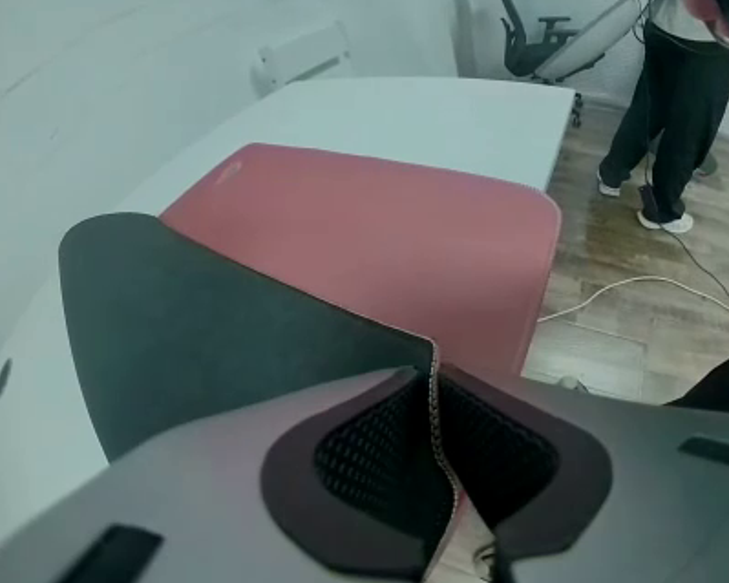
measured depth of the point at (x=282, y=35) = 600mm
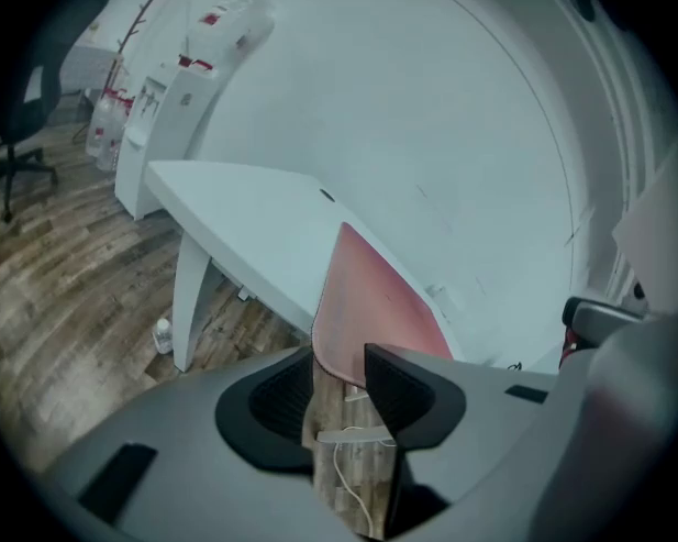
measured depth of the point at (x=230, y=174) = 181mm
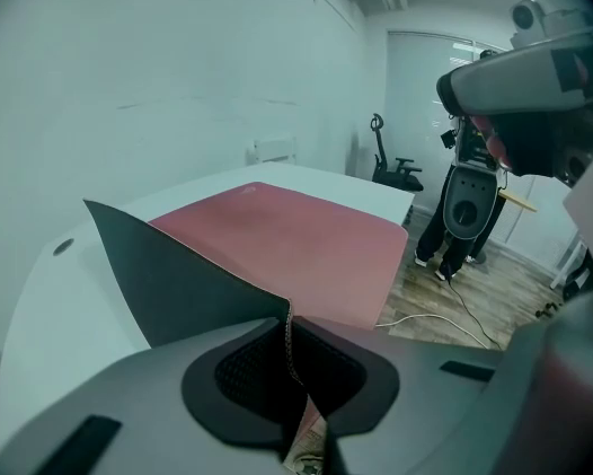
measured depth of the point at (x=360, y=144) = 2217mm
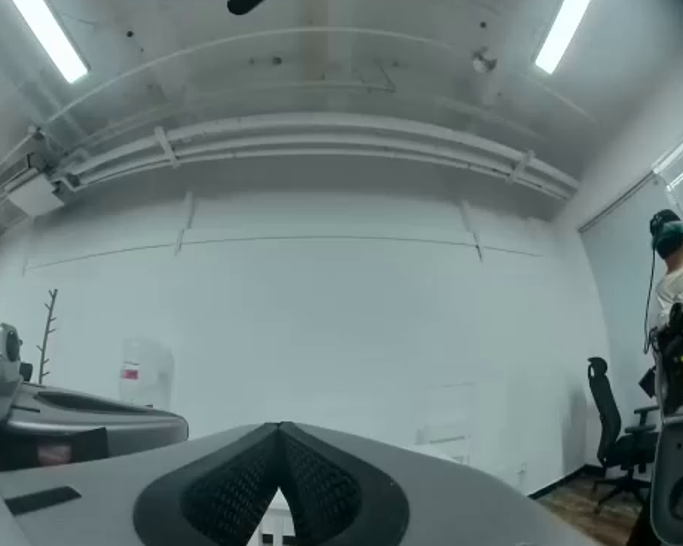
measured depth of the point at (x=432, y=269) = 1710mm
